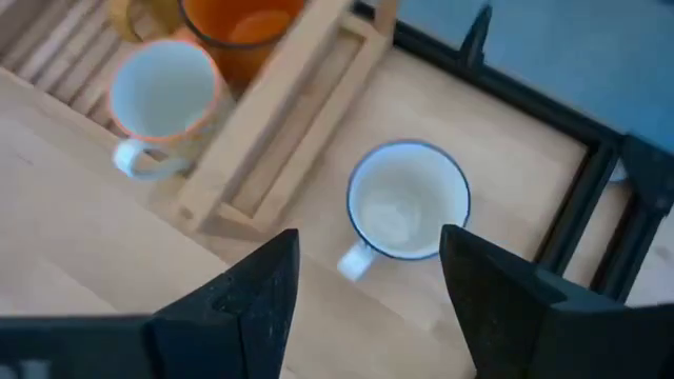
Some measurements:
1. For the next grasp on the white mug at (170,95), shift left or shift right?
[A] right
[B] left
[B] left
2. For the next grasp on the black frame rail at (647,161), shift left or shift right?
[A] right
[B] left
[A] right
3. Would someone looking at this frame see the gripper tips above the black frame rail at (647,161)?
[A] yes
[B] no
[B] no
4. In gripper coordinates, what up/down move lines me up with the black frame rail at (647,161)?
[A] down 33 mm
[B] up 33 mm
[A] down 33 mm
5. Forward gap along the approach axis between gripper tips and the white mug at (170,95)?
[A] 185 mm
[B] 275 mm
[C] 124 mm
[A] 185 mm
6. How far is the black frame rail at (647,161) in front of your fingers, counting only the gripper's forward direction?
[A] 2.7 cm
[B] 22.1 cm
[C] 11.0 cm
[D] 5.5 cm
[B] 22.1 cm
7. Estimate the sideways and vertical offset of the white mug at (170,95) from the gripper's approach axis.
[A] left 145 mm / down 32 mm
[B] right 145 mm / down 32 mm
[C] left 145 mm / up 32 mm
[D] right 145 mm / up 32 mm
[C] left 145 mm / up 32 mm
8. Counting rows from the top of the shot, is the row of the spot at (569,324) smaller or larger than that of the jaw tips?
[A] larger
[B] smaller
[A] larger
